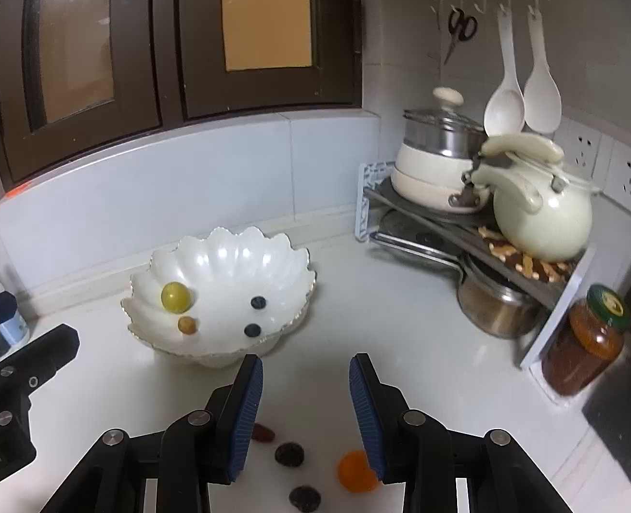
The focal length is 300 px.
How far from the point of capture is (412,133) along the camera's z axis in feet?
1.377

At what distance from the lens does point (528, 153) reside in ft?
0.909

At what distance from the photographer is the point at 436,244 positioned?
0.534 m

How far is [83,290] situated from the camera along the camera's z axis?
0.434m

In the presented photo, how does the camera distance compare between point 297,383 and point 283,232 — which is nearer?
point 297,383

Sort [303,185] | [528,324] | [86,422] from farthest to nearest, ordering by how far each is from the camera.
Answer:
[303,185], [528,324], [86,422]

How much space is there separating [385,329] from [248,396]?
1.121 feet

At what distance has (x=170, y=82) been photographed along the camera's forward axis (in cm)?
40.5

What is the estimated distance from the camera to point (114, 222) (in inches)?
16.65

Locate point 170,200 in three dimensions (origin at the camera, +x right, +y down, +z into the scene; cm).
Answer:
(-24.3, -9.8, 45.5)

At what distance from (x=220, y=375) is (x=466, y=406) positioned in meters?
0.307

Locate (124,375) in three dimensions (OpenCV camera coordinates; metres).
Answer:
(-0.261, 0.158, 0.323)

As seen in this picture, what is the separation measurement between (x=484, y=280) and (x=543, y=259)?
9.2cm

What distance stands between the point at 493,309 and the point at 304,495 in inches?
13.23

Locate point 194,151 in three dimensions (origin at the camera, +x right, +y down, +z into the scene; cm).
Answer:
(-19.1, -17.2, 43.1)

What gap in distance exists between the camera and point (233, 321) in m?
0.405

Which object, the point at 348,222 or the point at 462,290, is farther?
the point at 348,222

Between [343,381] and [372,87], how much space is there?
0.533 metres

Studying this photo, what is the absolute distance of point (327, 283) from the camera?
49.0 centimetres

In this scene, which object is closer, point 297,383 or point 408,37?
point 297,383

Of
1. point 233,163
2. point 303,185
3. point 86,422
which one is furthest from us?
point 303,185

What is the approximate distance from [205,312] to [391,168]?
0.409 metres

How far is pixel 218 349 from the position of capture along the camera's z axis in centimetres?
35.8
